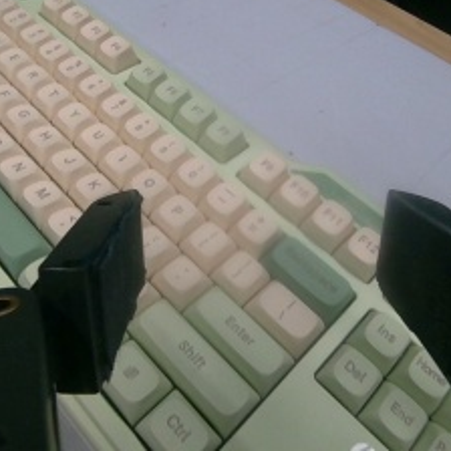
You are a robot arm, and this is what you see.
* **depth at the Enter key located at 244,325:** 16.0 centimetres
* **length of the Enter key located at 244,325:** 3.9 centimetres
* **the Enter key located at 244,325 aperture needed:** 1.7 centimetres
